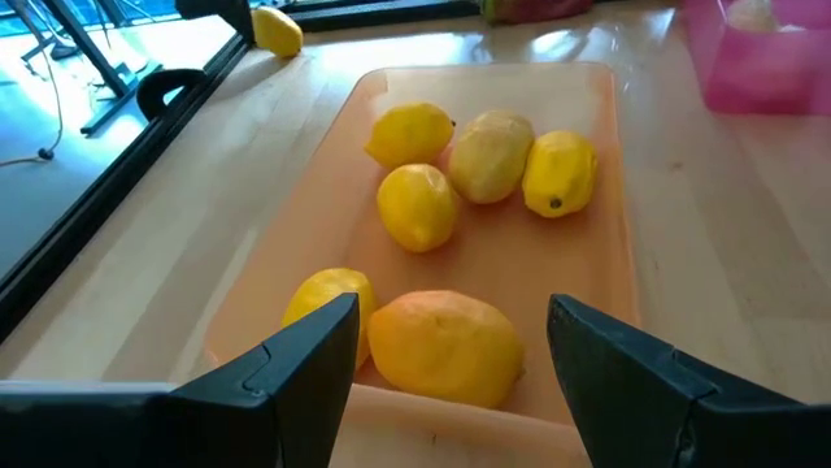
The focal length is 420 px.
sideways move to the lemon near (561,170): right 7.7 cm
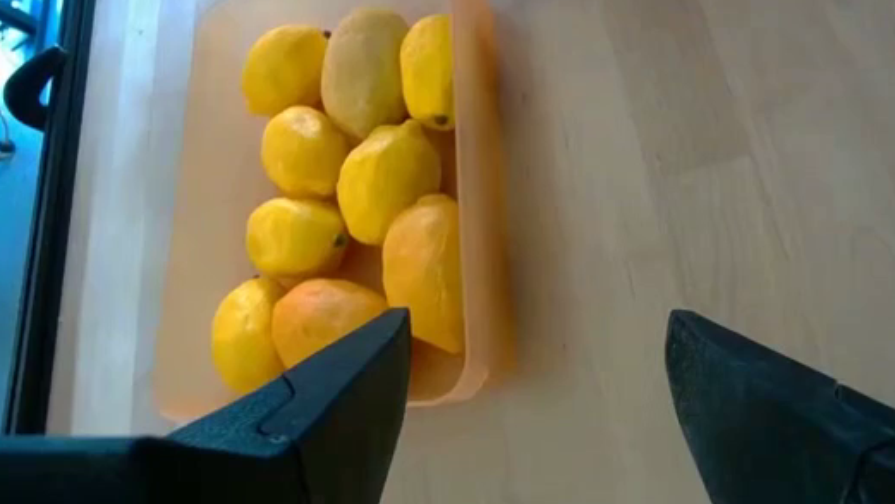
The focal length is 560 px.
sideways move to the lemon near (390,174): left 5.6 cm
